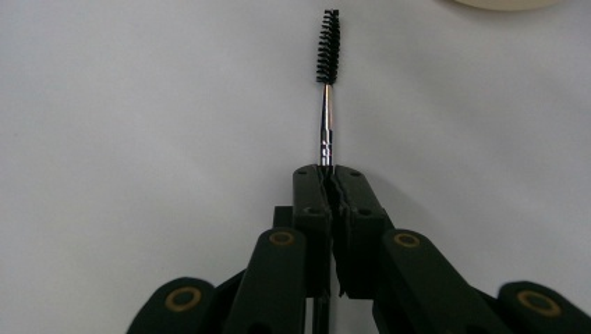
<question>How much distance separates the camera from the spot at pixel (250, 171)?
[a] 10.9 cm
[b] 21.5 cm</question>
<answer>a</answer>
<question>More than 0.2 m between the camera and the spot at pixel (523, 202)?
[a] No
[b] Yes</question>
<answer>a</answer>
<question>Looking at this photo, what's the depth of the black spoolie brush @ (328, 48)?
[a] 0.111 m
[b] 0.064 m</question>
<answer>a</answer>
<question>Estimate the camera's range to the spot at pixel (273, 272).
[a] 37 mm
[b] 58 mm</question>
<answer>b</answer>
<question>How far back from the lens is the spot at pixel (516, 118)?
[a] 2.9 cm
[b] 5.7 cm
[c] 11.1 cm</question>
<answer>c</answer>
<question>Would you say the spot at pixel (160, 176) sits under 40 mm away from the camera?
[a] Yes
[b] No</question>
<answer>b</answer>
